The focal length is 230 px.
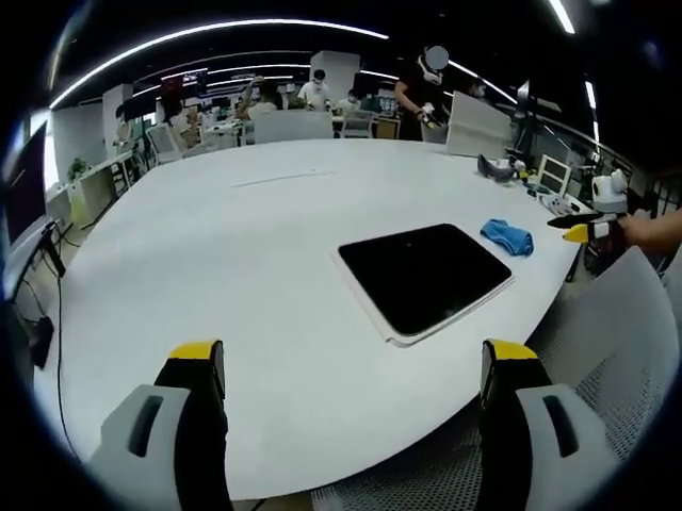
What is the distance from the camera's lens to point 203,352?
0.08m

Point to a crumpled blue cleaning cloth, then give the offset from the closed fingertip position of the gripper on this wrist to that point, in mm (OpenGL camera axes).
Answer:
[507, 235], offset (304, 85, -231)

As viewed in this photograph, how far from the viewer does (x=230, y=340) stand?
7.66 inches

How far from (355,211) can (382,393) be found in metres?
0.33

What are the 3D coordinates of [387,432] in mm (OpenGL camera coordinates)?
(30, -141, -135)

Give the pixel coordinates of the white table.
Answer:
(234, 256)

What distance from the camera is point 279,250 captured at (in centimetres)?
31.8

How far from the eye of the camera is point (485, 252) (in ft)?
1.08

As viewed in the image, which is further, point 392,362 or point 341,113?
point 341,113

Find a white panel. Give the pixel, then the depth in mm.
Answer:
(476, 125), 1023 mm

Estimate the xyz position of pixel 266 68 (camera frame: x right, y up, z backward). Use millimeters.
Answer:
(-1951, 4371, -3716)

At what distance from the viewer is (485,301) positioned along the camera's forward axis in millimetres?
251

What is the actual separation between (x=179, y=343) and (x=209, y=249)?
0.17 m

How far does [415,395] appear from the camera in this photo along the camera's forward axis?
16.2 cm

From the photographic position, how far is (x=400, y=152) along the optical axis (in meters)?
0.97

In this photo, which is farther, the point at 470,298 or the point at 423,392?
the point at 470,298

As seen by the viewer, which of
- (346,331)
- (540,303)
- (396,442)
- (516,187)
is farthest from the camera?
(516,187)

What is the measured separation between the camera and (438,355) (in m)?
0.20

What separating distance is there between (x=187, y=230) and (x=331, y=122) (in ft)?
3.67

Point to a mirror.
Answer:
(426, 277)

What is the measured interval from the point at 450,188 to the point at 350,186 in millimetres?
296
